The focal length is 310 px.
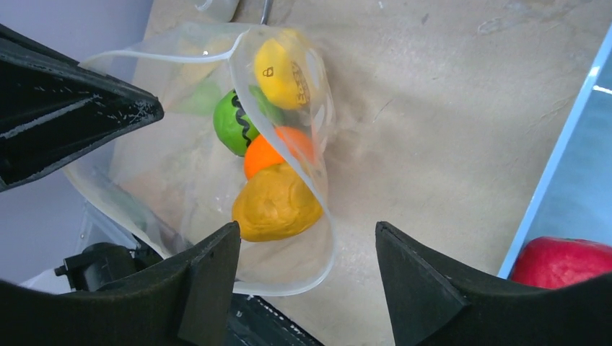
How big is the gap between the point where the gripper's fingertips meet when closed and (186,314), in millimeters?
73

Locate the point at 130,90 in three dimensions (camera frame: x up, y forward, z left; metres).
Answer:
(0.046, 0.163, 0.095)

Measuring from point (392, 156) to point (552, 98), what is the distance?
0.14 metres

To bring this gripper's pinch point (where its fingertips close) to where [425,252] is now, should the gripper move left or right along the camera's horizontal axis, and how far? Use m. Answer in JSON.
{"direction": "right", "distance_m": 0.039}

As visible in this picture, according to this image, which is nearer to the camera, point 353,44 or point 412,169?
point 412,169

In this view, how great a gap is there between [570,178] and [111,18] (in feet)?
2.21

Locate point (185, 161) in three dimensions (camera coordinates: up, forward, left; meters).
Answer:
(0.025, 0.487, 0.197)

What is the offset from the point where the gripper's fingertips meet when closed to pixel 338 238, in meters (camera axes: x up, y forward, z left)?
(-0.043, 0.206, -0.032)

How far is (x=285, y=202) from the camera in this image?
0.760 ft

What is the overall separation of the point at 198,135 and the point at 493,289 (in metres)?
0.46

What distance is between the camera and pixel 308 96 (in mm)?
311

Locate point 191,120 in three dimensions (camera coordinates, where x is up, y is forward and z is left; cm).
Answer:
(8.8, 48.1, 18.5)

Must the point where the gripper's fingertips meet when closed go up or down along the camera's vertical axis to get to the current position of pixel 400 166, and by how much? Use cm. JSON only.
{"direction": "up", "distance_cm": 3.8}

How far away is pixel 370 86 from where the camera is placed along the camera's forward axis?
1.116ft

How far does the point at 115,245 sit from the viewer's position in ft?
1.26

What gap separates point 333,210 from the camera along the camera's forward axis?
1.177 feet

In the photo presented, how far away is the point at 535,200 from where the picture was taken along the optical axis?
19.7 centimetres

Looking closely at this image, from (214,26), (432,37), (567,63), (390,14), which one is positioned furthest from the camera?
(214,26)

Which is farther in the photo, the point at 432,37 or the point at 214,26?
the point at 214,26

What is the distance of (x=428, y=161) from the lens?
1.013 ft

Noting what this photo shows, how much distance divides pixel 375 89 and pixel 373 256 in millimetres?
179

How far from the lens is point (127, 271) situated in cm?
37.4

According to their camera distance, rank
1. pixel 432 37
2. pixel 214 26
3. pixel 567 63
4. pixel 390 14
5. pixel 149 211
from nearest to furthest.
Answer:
pixel 567 63
pixel 432 37
pixel 390 14
pixel 214 26
pixel 149 211

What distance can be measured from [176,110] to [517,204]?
47.6cm

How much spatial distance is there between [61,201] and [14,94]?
584 millimetres

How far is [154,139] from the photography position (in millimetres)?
528

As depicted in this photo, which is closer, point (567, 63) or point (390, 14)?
point (567, 63)
